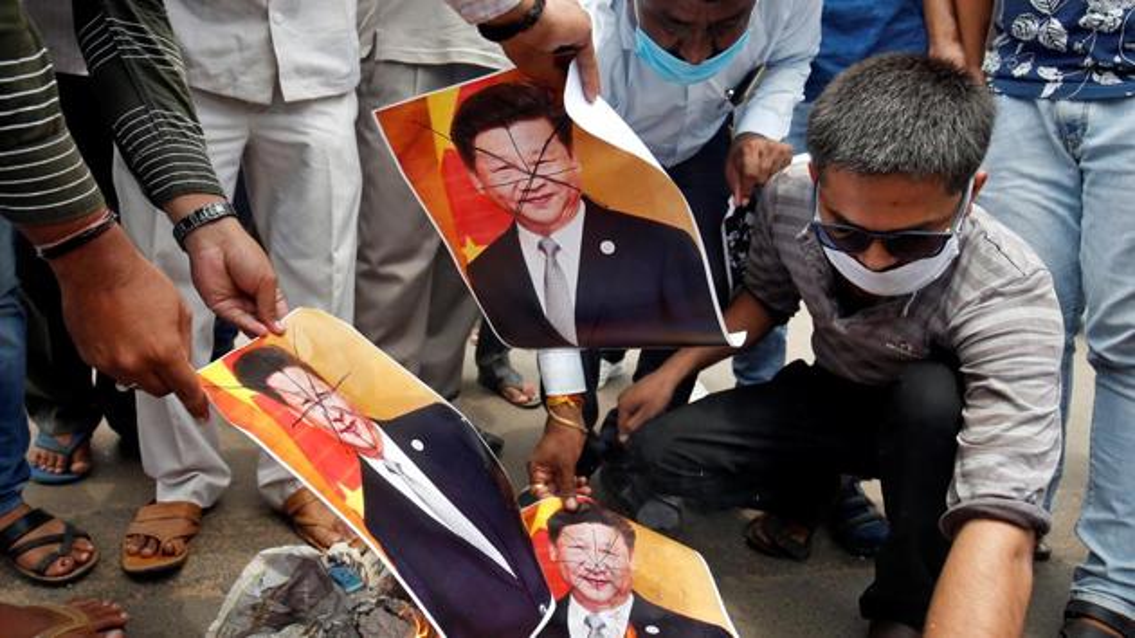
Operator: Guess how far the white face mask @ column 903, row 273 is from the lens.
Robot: Looks like 1.80 m.
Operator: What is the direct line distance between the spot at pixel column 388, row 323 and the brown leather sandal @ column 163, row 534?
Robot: Straight line: 0.43 m.
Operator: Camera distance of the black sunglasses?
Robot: About 1.76 m.
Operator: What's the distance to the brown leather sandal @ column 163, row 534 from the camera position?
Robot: I'd estimate 1.98 m.
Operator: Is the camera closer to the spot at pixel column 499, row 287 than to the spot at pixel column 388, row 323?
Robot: Yep
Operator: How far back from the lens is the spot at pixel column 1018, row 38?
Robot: Roughly 2.02 m.
